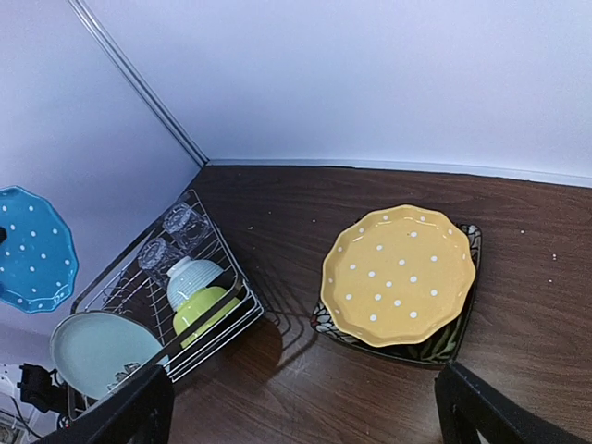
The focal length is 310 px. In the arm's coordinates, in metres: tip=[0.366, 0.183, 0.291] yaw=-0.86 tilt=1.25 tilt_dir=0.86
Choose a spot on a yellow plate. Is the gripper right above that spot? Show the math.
Yellow plate: pixel (400, 268)
Spot straight below the gripper: (417, 436)
Gap right in the image ≈ 0.022 m, ignoring height (the point only appears left of the landing spot because of the viewpoint)
Gap up in the image ≈ 0.203 m
Image right, in the arm's axes = (cos(yaw), sin(yaw)) = (cos(-0.86), sin(-0.86)) = (0.652, -0.758)
Image up, in the arm's axes = (-sin(yaw), cos(yaw)) = (0.758, 0.652)
Move = gap right * image right + gap up * image up = 0.022 * (0.652, -0.758) + 0.203 * (0.758, 0.652) = (0.168, 0.116) m
New position = tip + move = (0.366, 0.183) + (0.168, 0.116) = (0.534, 0.299) m
Distance to move = sqrt(0.168^2 + 0.116^2) = 0.204 m
Lined up (within 0.02 m)? 0.204 >= 0.02, so no
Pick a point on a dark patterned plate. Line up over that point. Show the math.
Dark patterned plate: pixel (440, 347)
Spot straight below the gripper: (417, 436)
Gap right in the image ≈ 0.045 m
Gap up in the image ≈ 0.089 m
Image right, in the arm's axes = (cos(yaw), sin(yaw)) = (cos(-0.86), sin(-0.86)) = (0.652, -0.758)
Image up, in the arm's axes = (-sin(yaw), cos(yaw)) = (0.758, 0.652)
Move = gap right * image right + gap up * image up = 0.045 * (0.652, -0.758) + 0.089 * (0.758, 0.652) = (0.097, 0.024) m
New position = tip + move = (0.366, 0.183) + (0.097, 0.024) = (0.463, 0.207) m
Distance to move = sqrt(0.097^2 + 0.024^2) = 0.100 m
Lined up already (within 0.02 m)? 0.100 >= 0.02, so no
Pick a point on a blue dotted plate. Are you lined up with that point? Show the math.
Blue dotted plate: pixel (38, 254)
Spot straight below the gripper: (417, 436)
Gap right in the image ≈ -0.402 m
Gap up in the image ≈ 0.180 m
Image right, in the arm's axes = (cos(yaw), sin(yaw)) = (cos(-0.86), sin(-0.86)) = (0.652, -0.758)
Image up, in the arm's axes = (-sin(yaw), cos(yaw)) = (0.758, 0.652)
Move = gap right * image right + gap up * image up = -0.402 * (0.652, -0.758) + 0.180 * (0.758, 0.652) = (-0.126, 0.422) m
New position = tip + move = (0.366, 0.183) + (-0.126, 0.422) = (0.240, 0.605) m
Distance to move = sqrt((-0.126)^2 + 0.422^2) = 0.440 m
Lined up (within 0.02 m)? 0.440 >= 0.02, so no
